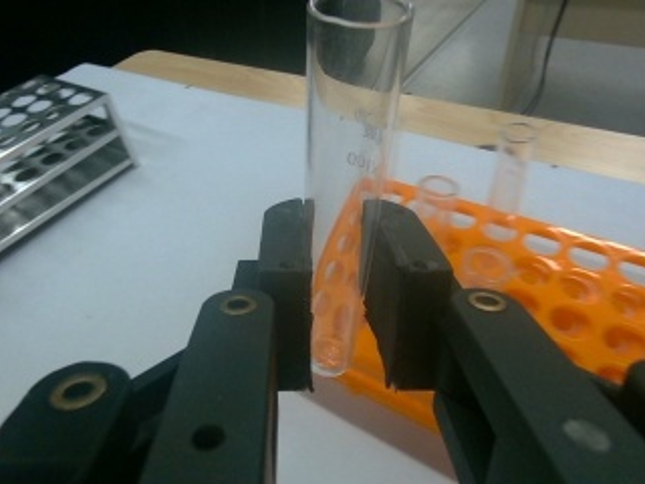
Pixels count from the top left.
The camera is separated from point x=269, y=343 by 6.4 centimeters.
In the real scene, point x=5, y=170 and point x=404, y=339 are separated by 37.1 centimeters, point to point.
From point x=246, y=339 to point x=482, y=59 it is 223.7 centimeters.
